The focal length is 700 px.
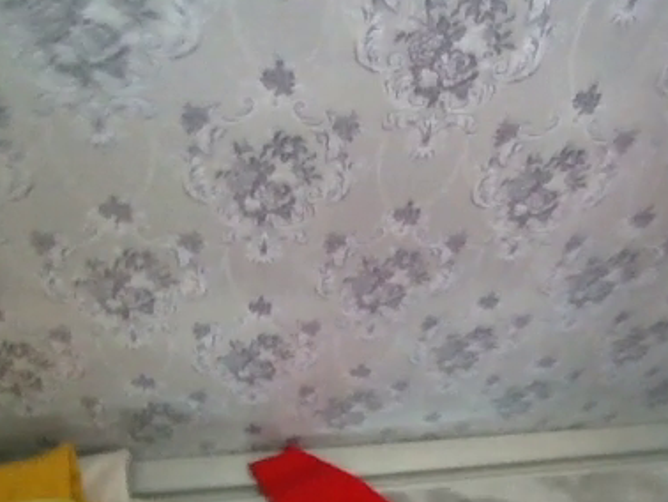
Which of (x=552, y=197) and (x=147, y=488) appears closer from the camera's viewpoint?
(x=552, y=197)

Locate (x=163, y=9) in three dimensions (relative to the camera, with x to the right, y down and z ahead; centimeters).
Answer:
(-5.0, -7.1, 21.5)

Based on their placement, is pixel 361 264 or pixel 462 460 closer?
pixel 361 264

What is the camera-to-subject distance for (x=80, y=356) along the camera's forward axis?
0.35 m

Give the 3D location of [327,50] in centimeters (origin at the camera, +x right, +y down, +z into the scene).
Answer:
(-0.1, -6.5, 23.0)

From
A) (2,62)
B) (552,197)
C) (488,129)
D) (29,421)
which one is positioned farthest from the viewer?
(29,421)

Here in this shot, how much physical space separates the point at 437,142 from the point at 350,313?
0.11 metres

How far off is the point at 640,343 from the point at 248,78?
0.30 meters

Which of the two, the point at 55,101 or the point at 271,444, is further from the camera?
the point at 271,444

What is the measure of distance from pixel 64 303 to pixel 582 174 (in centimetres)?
23.0

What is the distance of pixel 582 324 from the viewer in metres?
0.38

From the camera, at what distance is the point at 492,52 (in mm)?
236

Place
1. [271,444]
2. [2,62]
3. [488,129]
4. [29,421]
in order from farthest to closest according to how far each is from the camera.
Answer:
[271,444], [29,421], [488,129], [2,62]

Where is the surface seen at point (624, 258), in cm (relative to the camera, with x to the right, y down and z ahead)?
(14.7, 0.4, 33.7)

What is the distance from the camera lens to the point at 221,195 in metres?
0.28

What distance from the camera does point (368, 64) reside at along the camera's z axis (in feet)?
0.77

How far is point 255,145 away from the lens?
258 mm

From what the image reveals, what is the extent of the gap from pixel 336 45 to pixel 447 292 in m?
0.15

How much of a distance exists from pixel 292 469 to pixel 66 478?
0.431ft

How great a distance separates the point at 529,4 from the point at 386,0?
4.8cm

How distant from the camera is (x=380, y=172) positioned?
0.899 feet

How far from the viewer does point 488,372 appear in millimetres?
409

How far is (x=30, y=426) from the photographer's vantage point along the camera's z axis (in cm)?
39.5
